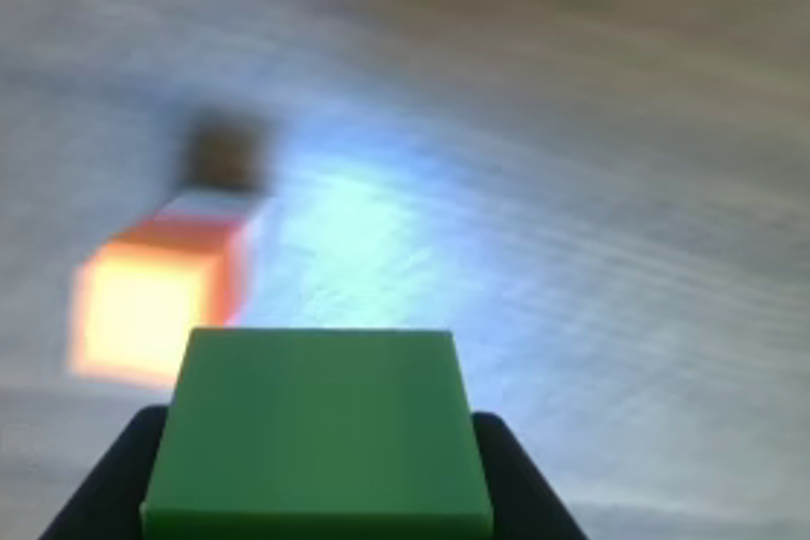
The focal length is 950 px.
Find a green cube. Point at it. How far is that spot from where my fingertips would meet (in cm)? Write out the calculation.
Where the fingertips would meet: pixel (314, 465), depth ~ 9.9 cm
Green cube: pixel (320, 500), depth ~ 7.7 cm
Ahead = object depth - fingertip depth = 7.7 - 9.9 = -2.2 cm
Right of the fingertips ~ 0.0 cm
Down from the fingertips ~ -0.4 cm
Straight-line distance = sqrt(ahead**2 + right**2 + down**2) = sqrt((-2.2)**2 + 0.0**2 + (-0.4)**2) = 2.2 cm
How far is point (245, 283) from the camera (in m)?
0.274
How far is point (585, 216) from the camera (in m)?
0.268
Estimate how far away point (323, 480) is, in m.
0.079
